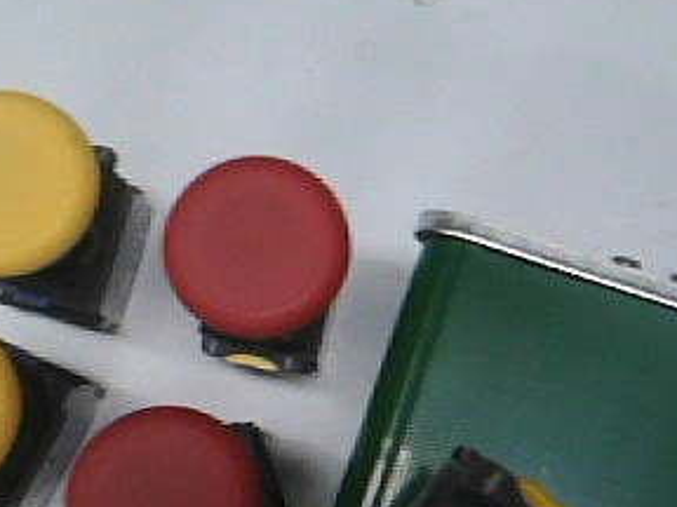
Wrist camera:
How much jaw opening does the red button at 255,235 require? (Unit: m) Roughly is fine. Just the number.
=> 0.04
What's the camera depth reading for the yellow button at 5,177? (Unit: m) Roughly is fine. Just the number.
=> 0.23
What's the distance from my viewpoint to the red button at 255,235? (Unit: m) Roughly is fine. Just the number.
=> 0.24
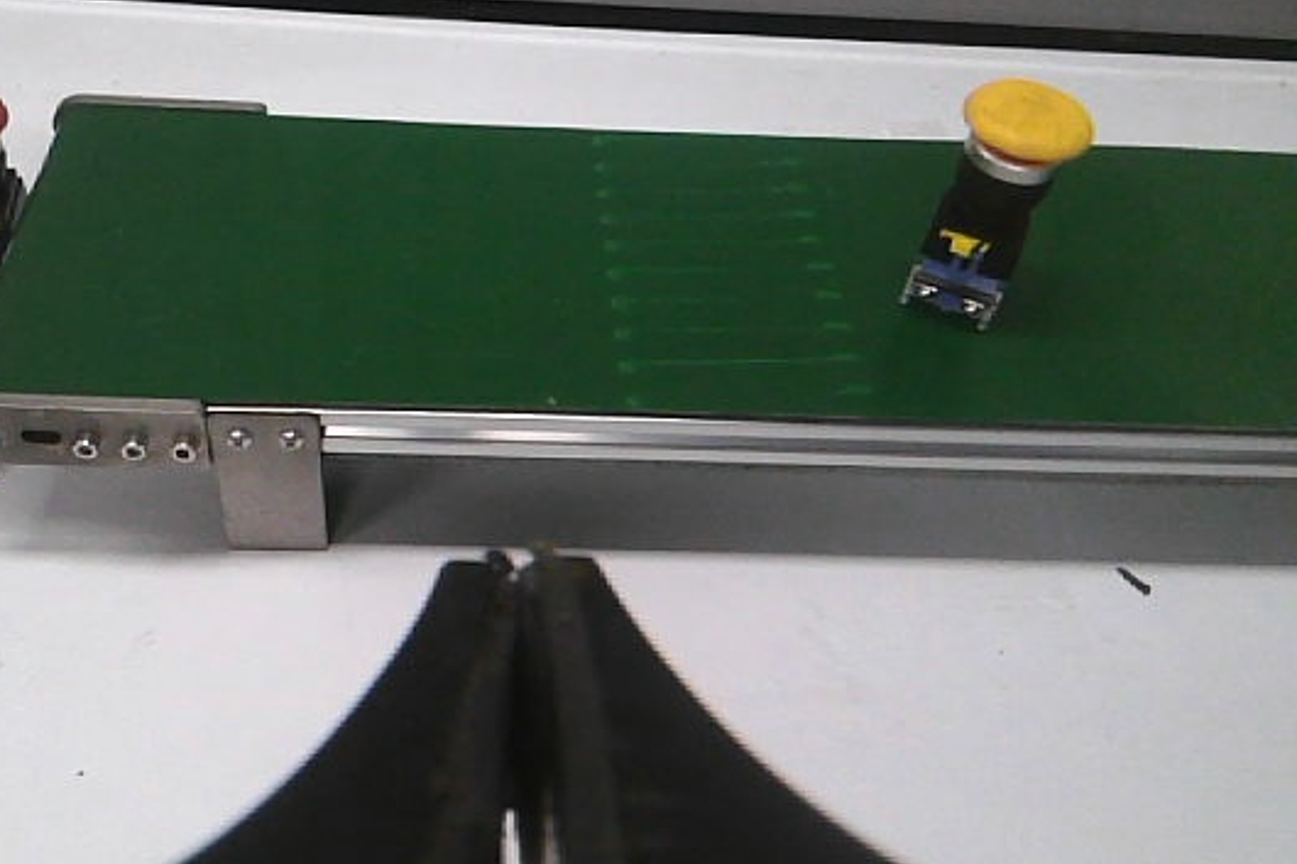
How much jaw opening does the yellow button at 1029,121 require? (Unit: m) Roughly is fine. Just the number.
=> 0.04
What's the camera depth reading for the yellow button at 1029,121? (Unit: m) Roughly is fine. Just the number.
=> 0.36
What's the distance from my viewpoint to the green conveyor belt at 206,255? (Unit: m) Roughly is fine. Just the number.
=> 0.41
